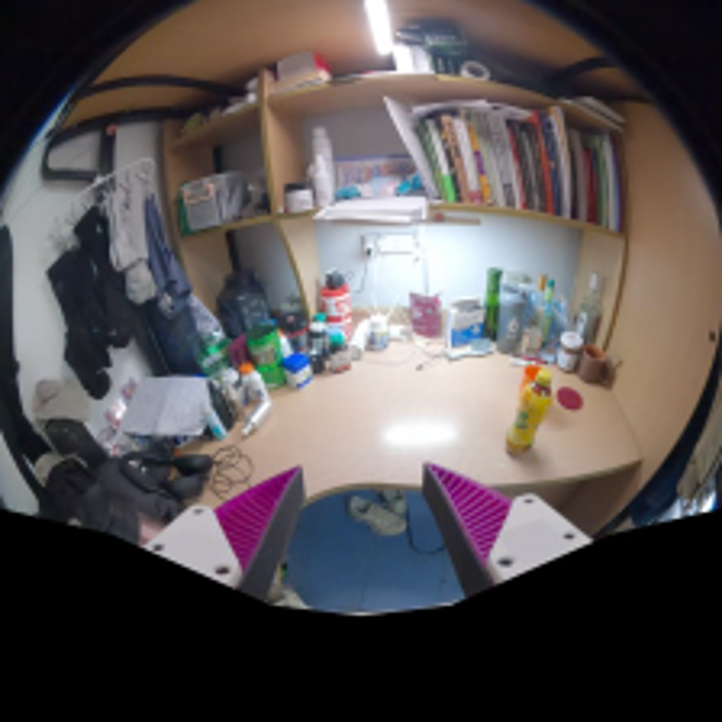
the bookshelf at (485, 156) camera distance:
49.5 centimeters
pixel (478, 288) camera distance:
101.5 centimeters
the wooden desk at (404, 436) camera distance:
62.9 centimeters
the blue-grey chair seat at (362, 543) camera distance:
109.4 centimeters
pixel (533, 211) camera distance:
53.7 centimeters
the yellow-green bottle at (530, 414) camera distance:
46.5 centimeters
depth at pixel (136, 365):
68.2 centimeters
